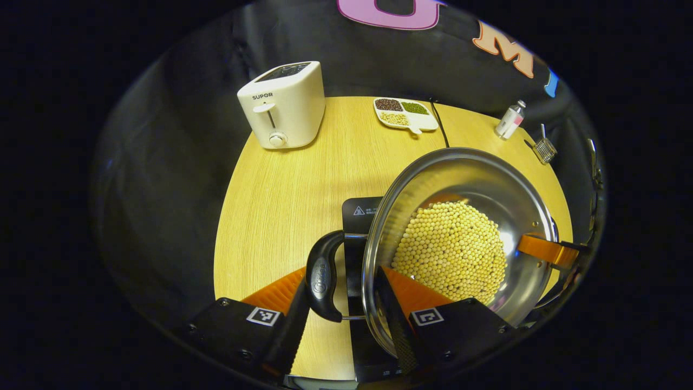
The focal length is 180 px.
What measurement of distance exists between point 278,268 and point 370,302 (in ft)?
0.519

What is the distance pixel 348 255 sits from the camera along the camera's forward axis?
179mm

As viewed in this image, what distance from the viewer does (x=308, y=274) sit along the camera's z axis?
0.381 ft

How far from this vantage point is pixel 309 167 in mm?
295

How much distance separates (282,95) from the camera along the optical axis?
0.194 metres

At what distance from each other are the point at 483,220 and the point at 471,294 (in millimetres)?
114

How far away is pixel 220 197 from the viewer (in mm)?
279

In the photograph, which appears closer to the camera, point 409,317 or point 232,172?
point 409,317

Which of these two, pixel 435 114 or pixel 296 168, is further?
pixel 435 114

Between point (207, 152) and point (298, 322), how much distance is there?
35.8 centimetres

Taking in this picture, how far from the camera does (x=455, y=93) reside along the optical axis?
0.383 metres

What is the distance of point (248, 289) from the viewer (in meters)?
0.188

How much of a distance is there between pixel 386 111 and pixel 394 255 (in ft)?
1.208

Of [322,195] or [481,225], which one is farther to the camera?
[322,195]

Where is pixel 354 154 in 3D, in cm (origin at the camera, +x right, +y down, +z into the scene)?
(1.5, -8.9, 31.1)

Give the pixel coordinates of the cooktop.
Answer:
(361,227)

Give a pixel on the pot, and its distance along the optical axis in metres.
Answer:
(461, 244), 0.171 metres

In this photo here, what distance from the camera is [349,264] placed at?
0.175 meters

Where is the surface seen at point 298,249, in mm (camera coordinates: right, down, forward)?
(-67, 83, 224)
